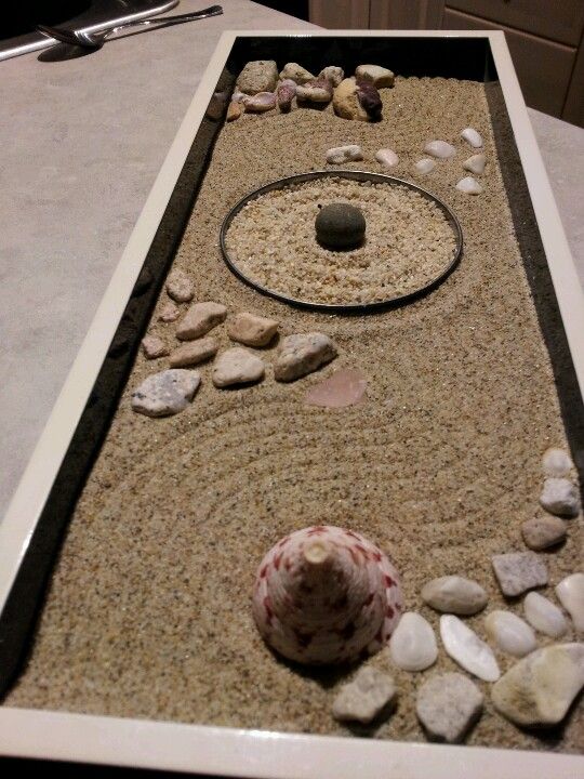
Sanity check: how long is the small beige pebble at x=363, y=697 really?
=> That's around 27 mm.
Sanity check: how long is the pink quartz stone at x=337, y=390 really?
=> That's around 34 mm.
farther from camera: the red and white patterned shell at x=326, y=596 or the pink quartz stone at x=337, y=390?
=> That would be the pink quartz stone.
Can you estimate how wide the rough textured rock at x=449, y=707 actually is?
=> About 26 mm.
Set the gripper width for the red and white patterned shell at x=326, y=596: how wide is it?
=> It measures about 59 mm.
